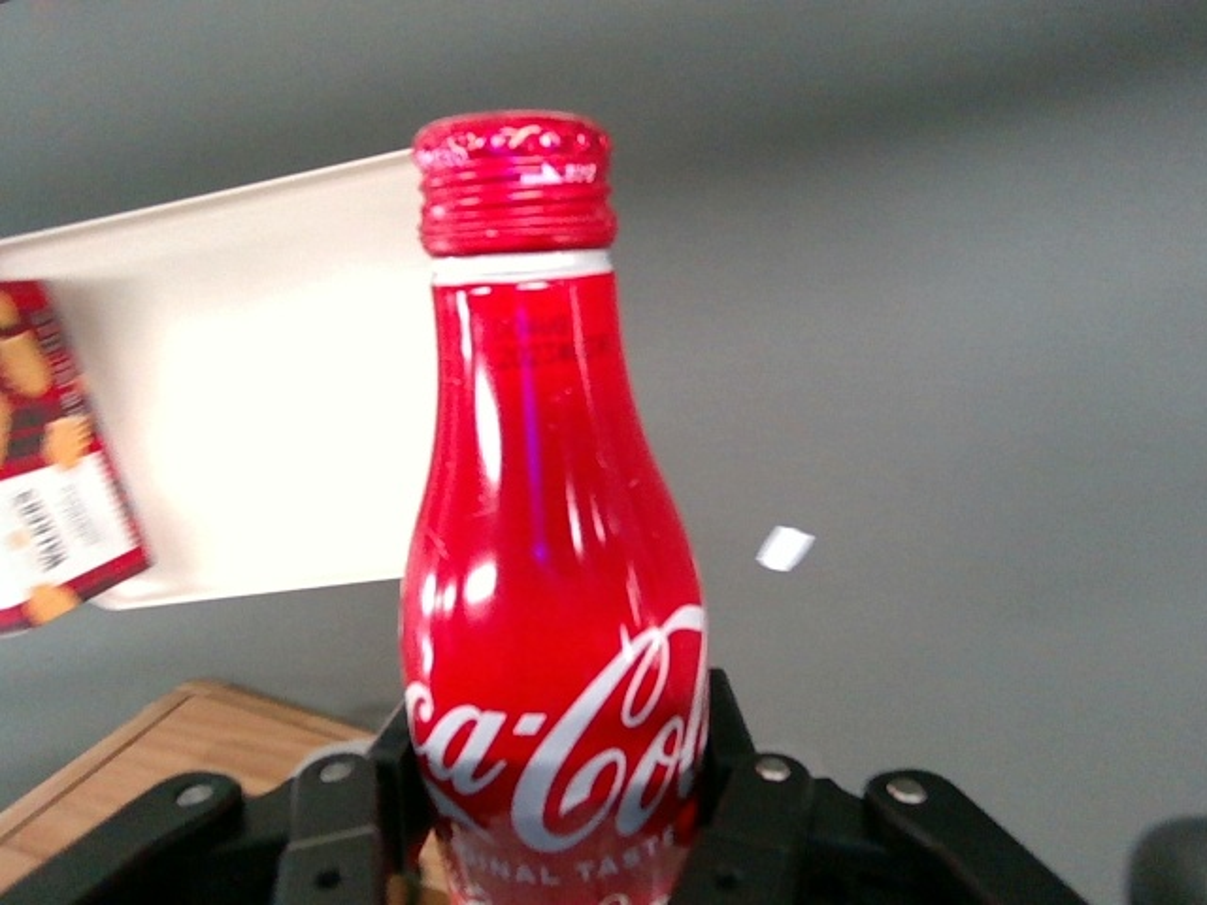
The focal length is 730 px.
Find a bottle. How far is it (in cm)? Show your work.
Position in the image: (555, 658)
Edge pixels: (421, 508), (674, 508)
Size in the image = 674 − 421 = 253 px
Real size ≈ 3.6 cm
Depth = focal length × real size / size in the image = 730 × 3.6 / 253 = 10.4 cm
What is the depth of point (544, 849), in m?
0.103
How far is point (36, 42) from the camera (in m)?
0.443
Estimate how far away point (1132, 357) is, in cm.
40.1
